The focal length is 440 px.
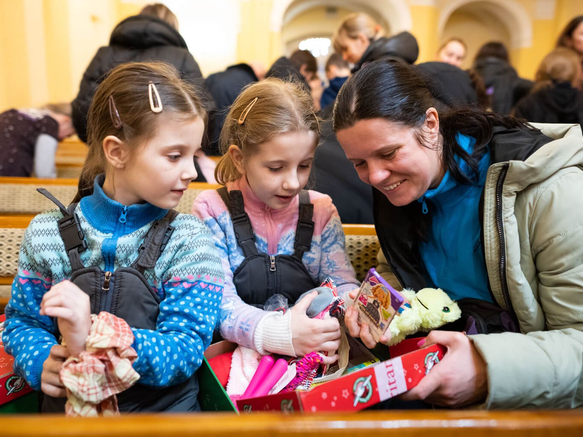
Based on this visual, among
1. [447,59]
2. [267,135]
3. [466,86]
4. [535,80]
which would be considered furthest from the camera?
[447,59]

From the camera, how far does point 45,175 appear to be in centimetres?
340

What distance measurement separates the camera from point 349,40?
3381 millimetres

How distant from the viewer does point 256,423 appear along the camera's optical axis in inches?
22.9

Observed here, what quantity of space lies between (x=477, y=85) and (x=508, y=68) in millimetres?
1445

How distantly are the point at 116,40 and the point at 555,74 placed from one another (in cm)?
323

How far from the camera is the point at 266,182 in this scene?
57.2 inches

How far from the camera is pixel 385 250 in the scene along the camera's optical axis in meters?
1.55

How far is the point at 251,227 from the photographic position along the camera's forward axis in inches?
61.2

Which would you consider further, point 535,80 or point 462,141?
point 535,80

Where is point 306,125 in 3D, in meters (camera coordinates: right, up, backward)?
(0.05, 0.31, -1.48)

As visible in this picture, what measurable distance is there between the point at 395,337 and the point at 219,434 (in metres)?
0.74

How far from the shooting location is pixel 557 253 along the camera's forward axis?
3.74 ft

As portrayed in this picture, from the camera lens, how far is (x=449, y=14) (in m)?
10.6

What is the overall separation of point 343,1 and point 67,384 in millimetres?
13052

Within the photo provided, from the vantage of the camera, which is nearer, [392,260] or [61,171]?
[392,260]

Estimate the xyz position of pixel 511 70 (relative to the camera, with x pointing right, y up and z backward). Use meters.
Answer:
(2.23, 1.50, -4.46)

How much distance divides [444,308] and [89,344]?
896 mm

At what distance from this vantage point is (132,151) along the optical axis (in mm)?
1228

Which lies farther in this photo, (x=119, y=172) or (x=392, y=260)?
(x=392, y=260)

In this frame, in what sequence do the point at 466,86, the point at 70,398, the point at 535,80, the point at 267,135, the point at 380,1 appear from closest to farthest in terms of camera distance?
the point at 70,398
the point at 267,135
the point at 466,86
the point at 535,80
the point at 380,1

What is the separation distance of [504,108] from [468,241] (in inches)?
138

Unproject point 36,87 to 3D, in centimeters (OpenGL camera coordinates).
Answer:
(-373, 192, -656)
